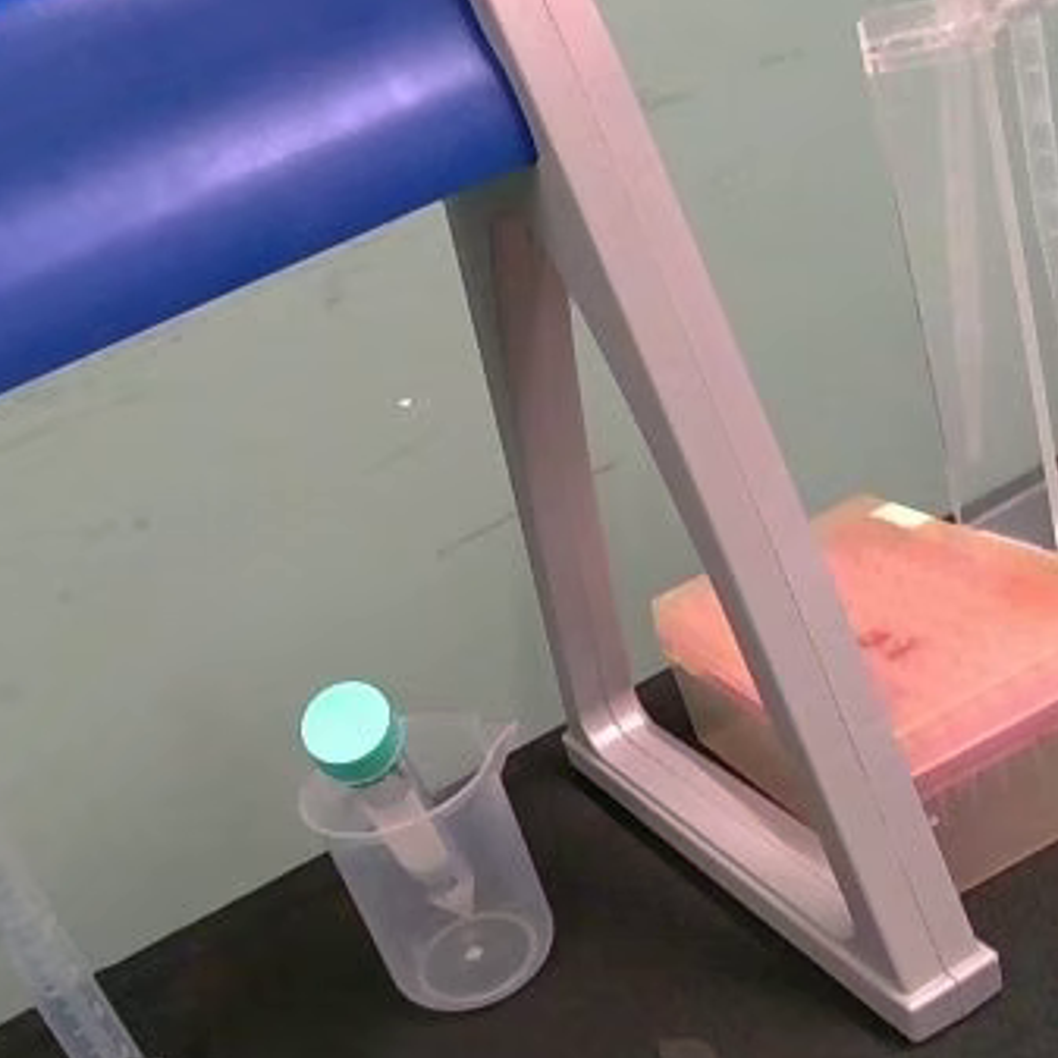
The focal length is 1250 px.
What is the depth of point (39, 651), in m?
0.665
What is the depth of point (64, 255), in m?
0.241
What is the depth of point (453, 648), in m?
0.722
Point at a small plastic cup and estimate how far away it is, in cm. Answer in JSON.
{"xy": [444, 902], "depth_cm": 31.8}
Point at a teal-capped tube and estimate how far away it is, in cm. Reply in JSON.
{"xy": [359, 748], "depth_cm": 29.0}
